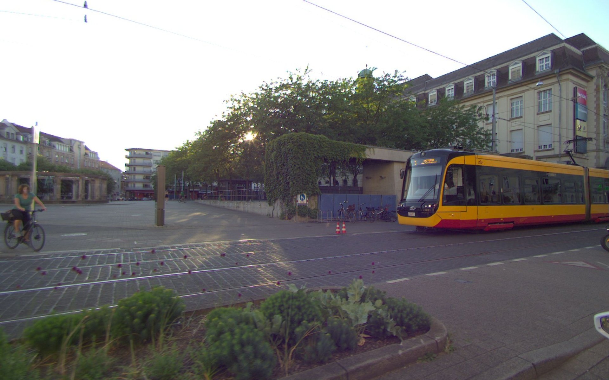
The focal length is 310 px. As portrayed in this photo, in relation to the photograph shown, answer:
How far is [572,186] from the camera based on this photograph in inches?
694

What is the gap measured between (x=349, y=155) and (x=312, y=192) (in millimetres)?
4694

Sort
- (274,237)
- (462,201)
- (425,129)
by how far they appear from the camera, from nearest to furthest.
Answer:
1. (274,237)
2. (462,201)
3. (425,129)

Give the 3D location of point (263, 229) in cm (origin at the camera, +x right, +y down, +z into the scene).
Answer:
(-188, 158, 1365)

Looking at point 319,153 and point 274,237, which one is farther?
point 319,153

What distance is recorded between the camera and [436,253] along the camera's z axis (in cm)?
816

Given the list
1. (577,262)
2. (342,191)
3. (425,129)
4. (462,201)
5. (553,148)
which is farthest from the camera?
(553,148)

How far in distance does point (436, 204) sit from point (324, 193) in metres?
8.30

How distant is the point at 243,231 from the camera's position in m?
13.1

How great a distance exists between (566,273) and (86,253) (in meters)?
10.7

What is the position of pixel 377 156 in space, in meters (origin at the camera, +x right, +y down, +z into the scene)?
(4.88, -2.40, 21.51)

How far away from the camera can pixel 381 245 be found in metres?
9.31

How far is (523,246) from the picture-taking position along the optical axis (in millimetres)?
9524

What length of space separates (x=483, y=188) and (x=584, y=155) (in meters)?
41.3

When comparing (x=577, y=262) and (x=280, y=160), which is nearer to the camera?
(x=577, y=262)

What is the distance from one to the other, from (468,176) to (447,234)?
7.97ft

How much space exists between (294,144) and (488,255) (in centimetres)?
1211

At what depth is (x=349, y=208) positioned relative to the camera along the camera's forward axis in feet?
59.1

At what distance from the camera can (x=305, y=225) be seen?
1553cm

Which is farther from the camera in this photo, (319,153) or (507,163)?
(319,153)

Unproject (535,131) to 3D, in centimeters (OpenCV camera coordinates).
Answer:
(3079, -782, 4211)

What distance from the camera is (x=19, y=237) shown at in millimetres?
8714

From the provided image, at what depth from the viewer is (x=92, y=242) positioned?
32.5 ft
